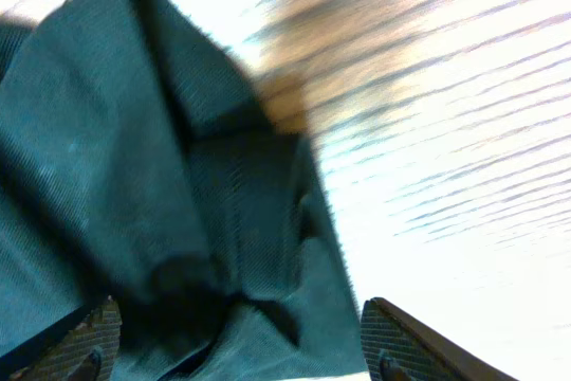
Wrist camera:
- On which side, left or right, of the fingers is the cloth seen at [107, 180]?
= left
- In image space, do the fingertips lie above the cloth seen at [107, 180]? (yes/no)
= No.
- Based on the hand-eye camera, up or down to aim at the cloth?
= up
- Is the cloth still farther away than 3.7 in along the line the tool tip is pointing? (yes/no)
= No.
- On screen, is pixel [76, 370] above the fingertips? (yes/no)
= No.
